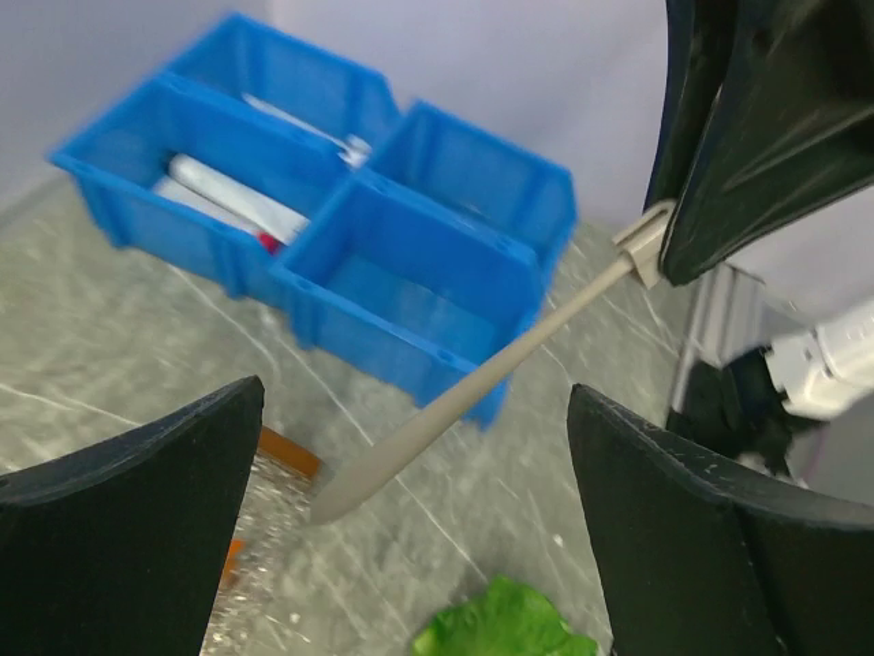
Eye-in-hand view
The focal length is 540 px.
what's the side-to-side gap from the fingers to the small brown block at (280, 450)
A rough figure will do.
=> 118 mm to the left
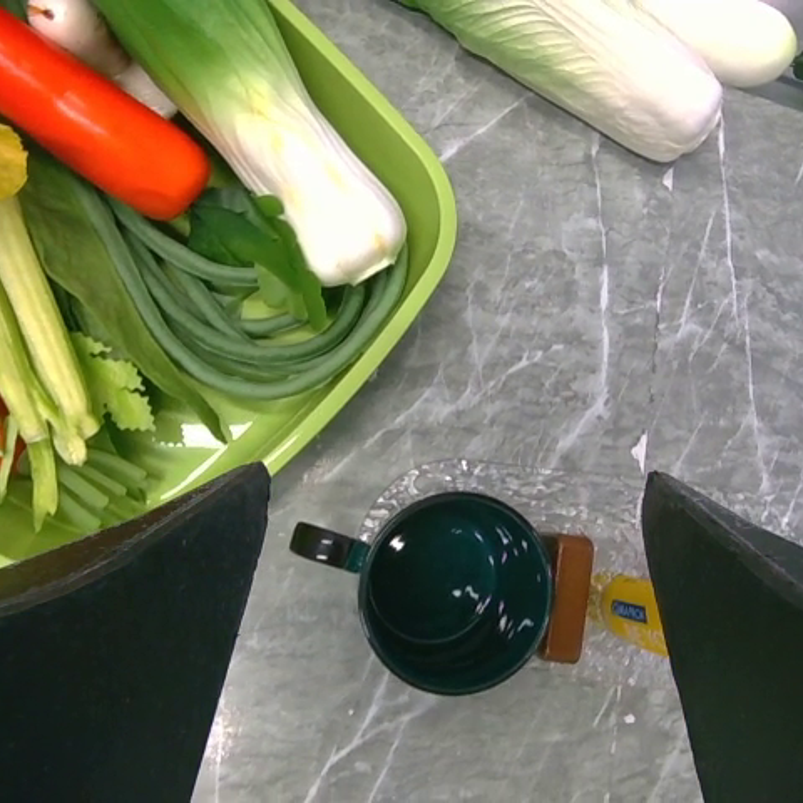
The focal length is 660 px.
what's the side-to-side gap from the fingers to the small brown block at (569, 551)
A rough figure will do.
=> 48 mm to the right
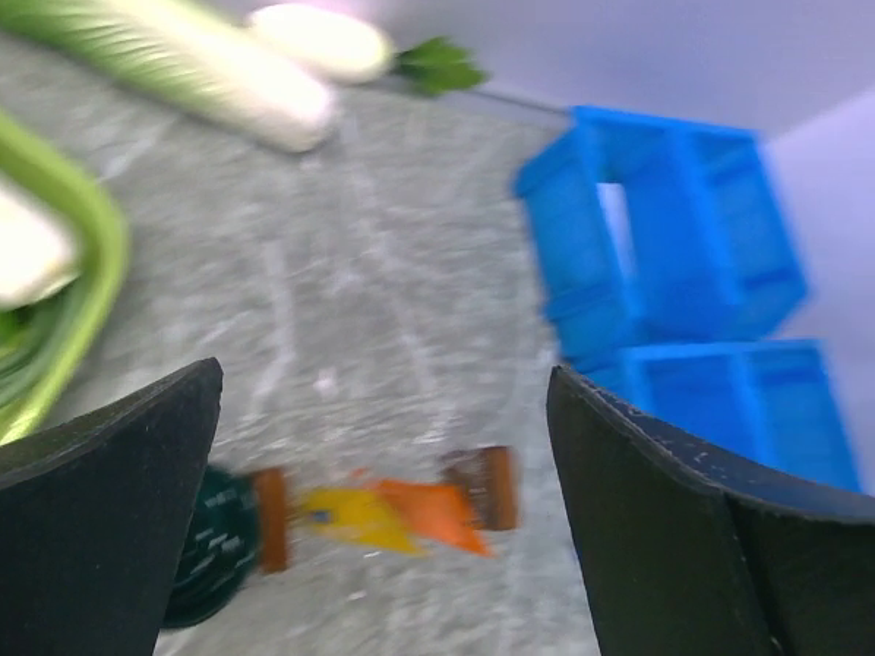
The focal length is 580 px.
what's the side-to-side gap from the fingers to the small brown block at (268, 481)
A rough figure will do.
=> 77 mm to the left
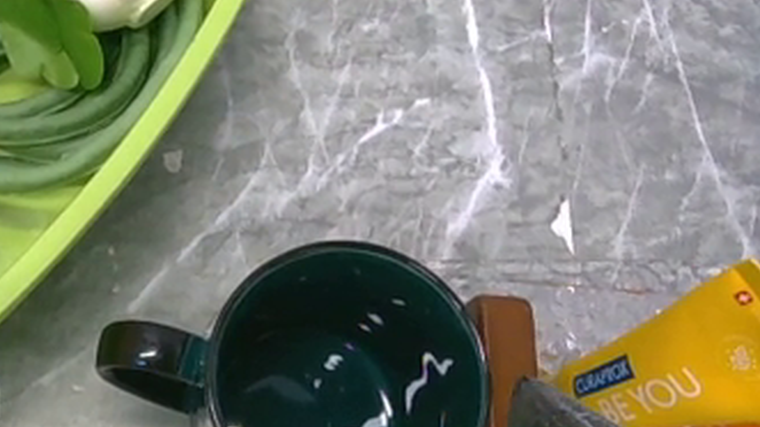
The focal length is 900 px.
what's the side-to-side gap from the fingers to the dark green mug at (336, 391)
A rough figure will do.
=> 25 mm to the right
